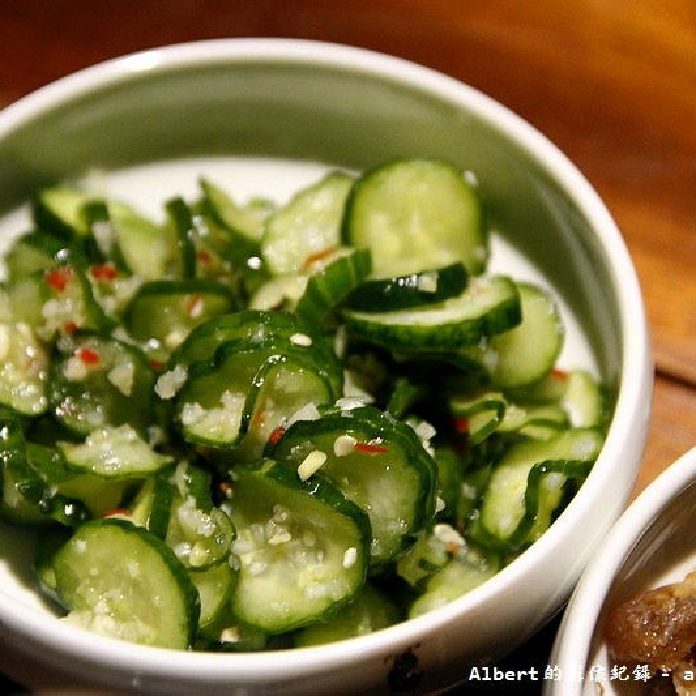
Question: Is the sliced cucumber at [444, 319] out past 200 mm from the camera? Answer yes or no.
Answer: yes

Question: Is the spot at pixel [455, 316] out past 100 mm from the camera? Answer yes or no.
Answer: yes

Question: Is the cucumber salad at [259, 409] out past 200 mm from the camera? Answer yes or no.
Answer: yes

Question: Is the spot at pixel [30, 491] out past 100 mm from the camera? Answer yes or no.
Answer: yes

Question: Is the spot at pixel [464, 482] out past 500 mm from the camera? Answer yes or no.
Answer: no

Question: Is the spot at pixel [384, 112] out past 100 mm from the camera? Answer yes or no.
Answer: yes

